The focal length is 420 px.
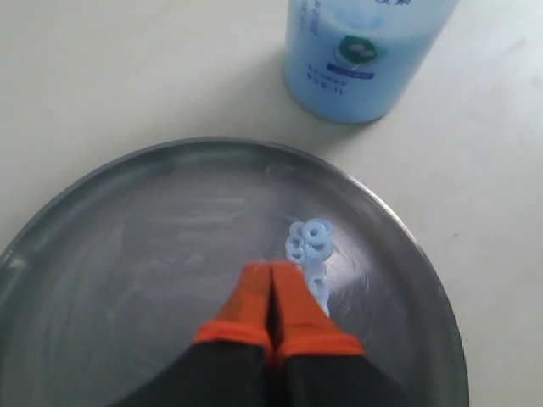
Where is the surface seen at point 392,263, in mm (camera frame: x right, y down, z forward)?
(71, 46, 244)

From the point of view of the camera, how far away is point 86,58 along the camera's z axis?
299 millimetres

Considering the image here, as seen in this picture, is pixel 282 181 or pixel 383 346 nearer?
pixel 383 346

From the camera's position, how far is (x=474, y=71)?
0.967 feet

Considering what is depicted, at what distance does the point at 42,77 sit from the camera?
0.962 ft

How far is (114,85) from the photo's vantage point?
291 millimetres

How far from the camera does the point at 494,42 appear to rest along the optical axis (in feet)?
0.998

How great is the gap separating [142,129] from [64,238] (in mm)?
84

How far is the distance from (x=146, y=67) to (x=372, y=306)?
21.9cm

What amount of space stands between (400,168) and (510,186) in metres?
0.068

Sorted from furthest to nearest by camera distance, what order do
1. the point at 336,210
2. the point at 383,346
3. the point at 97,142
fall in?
the point at 97,142
the point at 336,210
the point at 383,346

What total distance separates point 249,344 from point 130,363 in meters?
0.182

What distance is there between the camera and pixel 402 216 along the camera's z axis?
0.258 meters

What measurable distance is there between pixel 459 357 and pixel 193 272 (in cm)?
15.2

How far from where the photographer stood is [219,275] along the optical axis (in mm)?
246

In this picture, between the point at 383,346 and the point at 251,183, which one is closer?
the point at 383,346

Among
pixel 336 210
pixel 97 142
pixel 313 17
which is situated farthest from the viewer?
pixel 97 142

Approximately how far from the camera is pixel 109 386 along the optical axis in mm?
225

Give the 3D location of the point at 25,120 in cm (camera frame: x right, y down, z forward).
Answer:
(-16.3, -4.3, 28.2)

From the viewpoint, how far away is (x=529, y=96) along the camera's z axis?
0.945 feet

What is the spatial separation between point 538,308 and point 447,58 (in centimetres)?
17.3

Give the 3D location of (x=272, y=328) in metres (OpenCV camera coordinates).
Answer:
(0.001, 0.035, 0.102)
